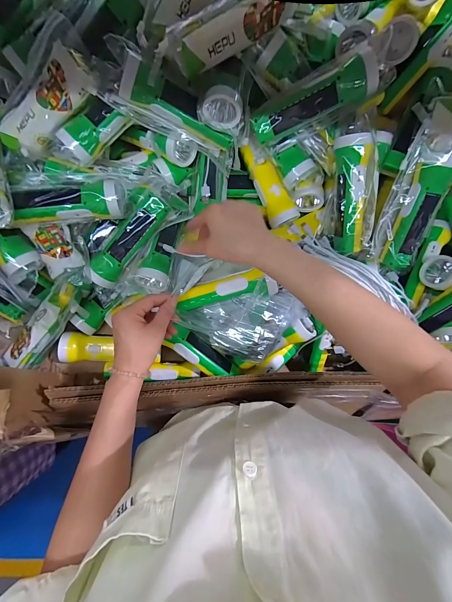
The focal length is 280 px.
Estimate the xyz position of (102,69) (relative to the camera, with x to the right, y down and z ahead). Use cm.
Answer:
(-16.0, -30.1, 36.7)

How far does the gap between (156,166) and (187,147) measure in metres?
0.058

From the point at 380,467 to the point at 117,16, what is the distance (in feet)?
1.915

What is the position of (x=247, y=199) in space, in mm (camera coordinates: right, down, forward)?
(39, -185, 518)

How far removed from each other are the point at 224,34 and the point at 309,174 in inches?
8.58

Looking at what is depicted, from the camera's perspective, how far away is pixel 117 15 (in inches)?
14.68

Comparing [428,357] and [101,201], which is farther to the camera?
[101,201]

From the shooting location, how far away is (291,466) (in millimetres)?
217

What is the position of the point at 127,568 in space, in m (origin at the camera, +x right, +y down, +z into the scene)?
(-0.065, 0.175, 0.185)

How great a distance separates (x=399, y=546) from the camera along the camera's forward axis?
0.521ft

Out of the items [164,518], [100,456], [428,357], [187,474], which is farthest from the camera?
[100,456]

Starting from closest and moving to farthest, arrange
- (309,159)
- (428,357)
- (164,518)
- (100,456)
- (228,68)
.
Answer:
(164,518) → (428,357) → (100,456) → (228,68) → (309,159)

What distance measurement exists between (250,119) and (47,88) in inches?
10.89

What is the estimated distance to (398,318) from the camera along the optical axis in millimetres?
282

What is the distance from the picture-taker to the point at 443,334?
0.506m

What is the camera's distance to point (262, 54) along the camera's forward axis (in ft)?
1.259

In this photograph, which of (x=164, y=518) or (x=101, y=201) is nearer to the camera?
(x=164, y=518)

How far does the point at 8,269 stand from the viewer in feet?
1.363

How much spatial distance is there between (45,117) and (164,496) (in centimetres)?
49.0

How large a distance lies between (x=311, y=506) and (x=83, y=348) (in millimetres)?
426

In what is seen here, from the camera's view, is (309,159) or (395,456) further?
(309,159)

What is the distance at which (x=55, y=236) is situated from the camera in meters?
0.424

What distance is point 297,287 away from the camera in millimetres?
321
